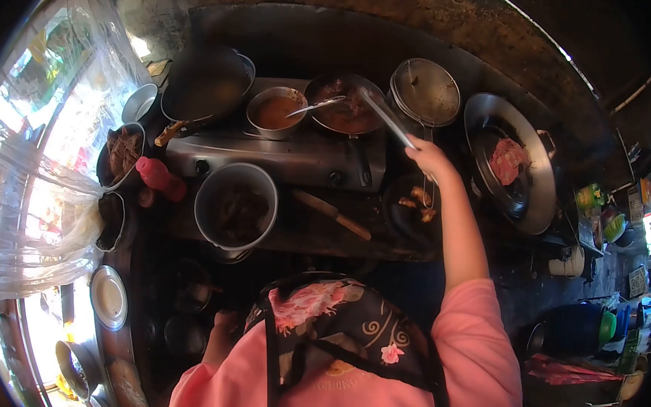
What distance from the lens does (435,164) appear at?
391 millimetres

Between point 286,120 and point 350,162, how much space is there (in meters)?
0.219

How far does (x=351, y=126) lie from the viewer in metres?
0.646

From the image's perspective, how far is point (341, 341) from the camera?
8.55 inches

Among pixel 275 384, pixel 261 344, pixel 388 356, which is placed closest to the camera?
pixel 275 384

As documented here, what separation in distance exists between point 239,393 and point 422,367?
190 millimetres

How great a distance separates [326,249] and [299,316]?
405 millimetres

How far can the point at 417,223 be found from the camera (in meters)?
0.674

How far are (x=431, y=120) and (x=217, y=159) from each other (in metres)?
0.667

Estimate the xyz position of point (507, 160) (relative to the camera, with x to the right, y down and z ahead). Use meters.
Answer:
(0.618, -0.158, 0.603)

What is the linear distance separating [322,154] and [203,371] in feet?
1.971

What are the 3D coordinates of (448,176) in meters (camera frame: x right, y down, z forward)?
(0.220, -0.051, 0.375)

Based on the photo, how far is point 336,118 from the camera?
0.659m

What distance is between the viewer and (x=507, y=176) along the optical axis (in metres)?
0.609

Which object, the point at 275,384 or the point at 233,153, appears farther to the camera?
the point at 233,153

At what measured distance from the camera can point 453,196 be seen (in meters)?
0.368

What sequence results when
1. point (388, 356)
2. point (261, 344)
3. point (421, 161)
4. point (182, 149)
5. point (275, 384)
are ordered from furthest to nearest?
point (182, 149) → point (421, 161) → point (261, 344) → point (388, 356) → point (275, 384)

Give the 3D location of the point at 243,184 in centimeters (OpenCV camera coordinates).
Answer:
(-25.3, -6.0, 69.4)

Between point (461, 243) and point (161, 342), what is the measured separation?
1.524 meters

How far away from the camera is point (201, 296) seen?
107.6 centimetres

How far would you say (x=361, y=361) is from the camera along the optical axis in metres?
0.194

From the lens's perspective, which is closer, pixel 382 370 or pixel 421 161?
pixel 382 370

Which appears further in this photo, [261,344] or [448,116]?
[448,116]
